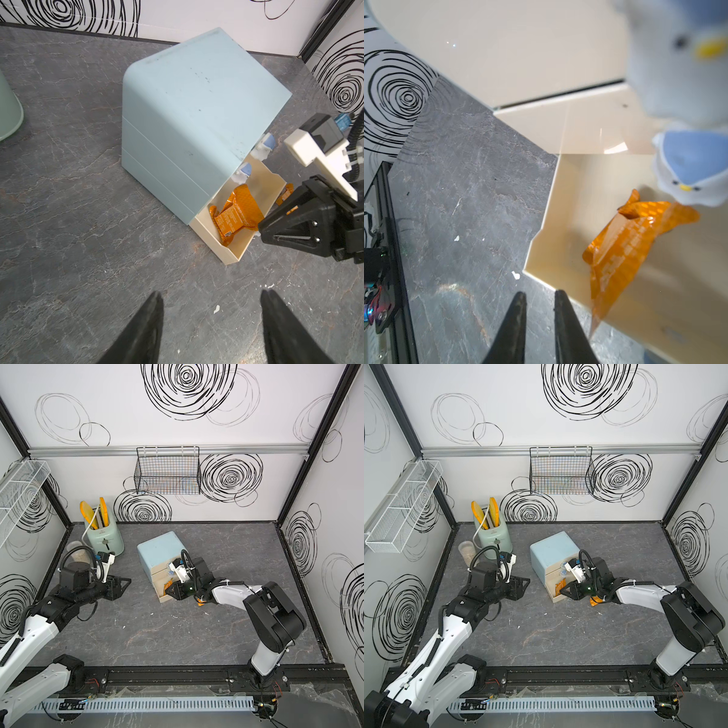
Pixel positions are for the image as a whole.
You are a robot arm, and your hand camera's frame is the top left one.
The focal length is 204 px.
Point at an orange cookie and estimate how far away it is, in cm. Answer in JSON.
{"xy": [238, 211], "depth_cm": 29.9}
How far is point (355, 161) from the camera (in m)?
0.229
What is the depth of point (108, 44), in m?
0.412
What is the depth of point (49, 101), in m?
0.313
